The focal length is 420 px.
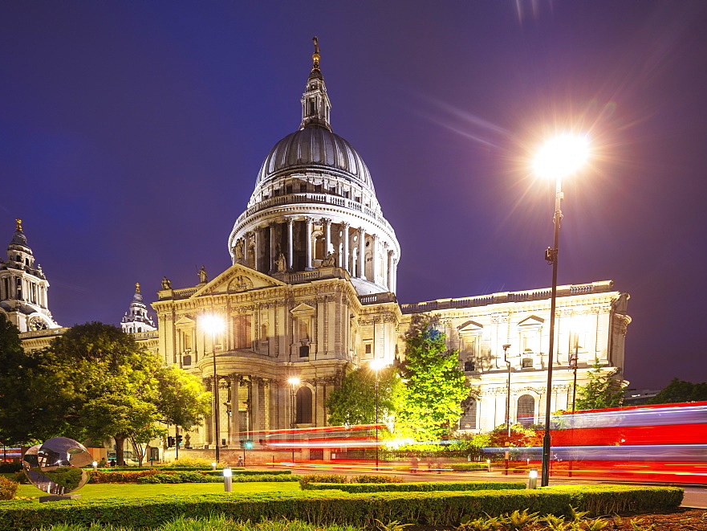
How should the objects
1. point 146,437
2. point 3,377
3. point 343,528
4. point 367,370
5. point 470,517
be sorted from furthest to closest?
point 367,370
point 146,437
point 3,377
point 470,517
point 343,528

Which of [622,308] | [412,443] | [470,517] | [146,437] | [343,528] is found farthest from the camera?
[622,308]

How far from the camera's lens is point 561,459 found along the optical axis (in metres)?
25.6

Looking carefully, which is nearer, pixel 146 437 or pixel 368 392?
pixel 146 437

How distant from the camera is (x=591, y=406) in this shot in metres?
38.3

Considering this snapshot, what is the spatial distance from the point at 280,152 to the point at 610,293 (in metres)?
57.0

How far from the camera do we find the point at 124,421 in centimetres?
2741

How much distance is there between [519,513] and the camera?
419 inches

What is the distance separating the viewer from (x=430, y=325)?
58.4 metres

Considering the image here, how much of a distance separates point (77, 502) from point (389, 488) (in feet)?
29.3

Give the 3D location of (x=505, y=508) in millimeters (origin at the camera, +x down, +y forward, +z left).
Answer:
(6244, 10958, -3887)

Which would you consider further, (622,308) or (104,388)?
(622,308)

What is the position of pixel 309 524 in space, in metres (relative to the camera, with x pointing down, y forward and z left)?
(5.64, 9.20, 0.97)

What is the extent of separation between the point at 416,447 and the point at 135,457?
1228 inches

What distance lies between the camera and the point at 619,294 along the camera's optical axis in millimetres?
54212

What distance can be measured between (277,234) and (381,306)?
73.5ft

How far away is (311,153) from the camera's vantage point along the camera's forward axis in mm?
75391

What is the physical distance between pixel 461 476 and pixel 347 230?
48535 millimetres

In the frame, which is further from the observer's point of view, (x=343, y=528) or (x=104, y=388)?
(x=104, y=388)

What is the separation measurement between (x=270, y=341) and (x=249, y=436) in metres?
11.0

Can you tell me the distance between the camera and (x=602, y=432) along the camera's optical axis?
76.6 feet

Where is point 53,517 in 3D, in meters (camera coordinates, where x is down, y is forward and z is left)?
(5.85, 9.63, 6.97)

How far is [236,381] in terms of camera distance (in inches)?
1708
